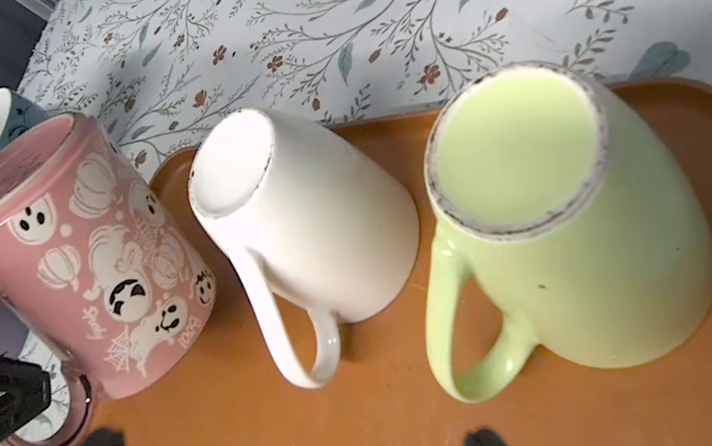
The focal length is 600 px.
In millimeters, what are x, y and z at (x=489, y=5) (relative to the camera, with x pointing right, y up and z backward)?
(77, 120, -348)

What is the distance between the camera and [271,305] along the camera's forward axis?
27.3cm

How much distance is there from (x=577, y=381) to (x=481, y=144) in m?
0.113

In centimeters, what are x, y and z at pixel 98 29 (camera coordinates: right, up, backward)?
(-29.8, 20.8, -64.3)

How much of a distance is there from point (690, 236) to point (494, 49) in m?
0.162

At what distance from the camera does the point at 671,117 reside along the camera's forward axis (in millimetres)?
268

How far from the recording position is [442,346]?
0.747 feet

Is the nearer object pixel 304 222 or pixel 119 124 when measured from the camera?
pixel 304 222

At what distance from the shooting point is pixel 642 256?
194 millimetres

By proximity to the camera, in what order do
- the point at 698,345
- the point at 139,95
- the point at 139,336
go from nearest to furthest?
1. the point at 698,345
2. the point at 139,336
3. the point at 139,95

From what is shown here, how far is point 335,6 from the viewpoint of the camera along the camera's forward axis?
0.426 m

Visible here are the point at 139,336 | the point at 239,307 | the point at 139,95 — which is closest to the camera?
the point at 139,336

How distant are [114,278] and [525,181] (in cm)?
19.4

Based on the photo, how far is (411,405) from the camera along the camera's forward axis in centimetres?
29.6

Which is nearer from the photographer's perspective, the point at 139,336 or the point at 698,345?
the point at 698,345

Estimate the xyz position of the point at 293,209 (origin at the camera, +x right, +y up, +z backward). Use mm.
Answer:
(-28, 7, -259)

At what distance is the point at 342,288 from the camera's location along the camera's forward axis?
0.294 m

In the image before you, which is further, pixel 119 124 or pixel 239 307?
pixel 119 124

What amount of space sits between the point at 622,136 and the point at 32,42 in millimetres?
849

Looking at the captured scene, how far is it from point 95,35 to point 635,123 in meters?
0.618

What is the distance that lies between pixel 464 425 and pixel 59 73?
60.0 cm

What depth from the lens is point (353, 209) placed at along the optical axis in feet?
0.917

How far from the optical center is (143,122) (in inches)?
20.49
